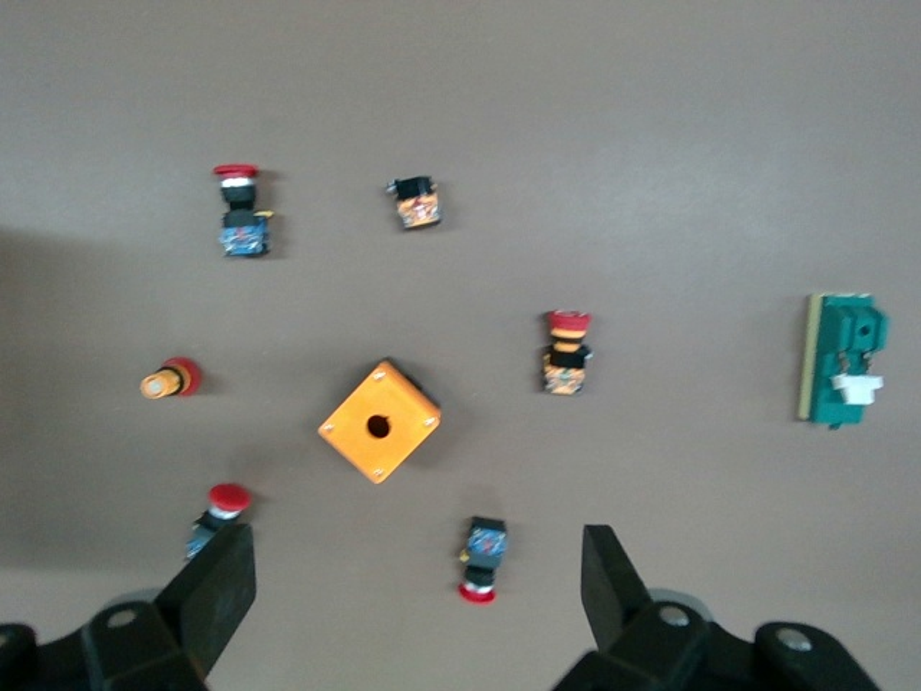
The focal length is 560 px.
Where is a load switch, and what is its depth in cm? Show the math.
Location: (848, 362)
Endpoints: (836, 428), (849, 294)
Size in the image = √((849 − 836)² + (428 − 294)²) = 135 px
Real size ≈ 12.5 cm
Depth = focal length × real size ÷ size in the image = 560 × 12.5 ÷ 135 = 51.9 cm
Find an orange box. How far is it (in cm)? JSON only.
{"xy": [377, 421], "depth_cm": 48.6}
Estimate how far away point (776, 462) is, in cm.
54.9
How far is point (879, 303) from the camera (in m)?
0.523
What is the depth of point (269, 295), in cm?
52.2
